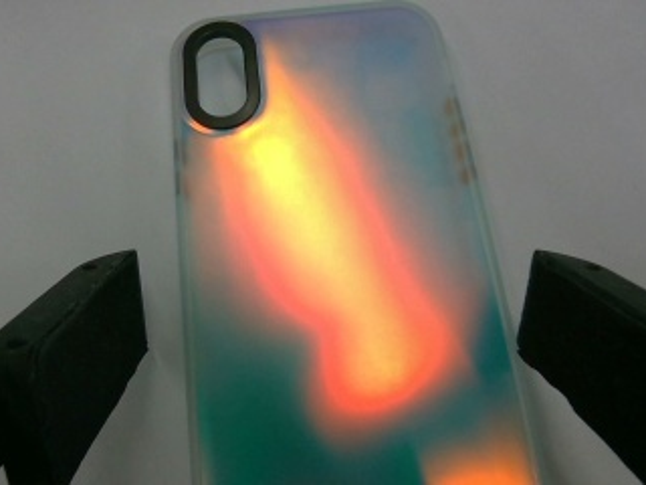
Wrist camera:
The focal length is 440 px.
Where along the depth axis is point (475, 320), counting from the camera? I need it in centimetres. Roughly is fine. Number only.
11

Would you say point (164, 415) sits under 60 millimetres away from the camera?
no

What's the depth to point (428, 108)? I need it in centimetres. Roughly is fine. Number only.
13

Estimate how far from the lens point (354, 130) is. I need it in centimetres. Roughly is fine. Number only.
12

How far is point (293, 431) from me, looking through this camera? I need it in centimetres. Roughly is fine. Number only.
8

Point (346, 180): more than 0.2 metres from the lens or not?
no

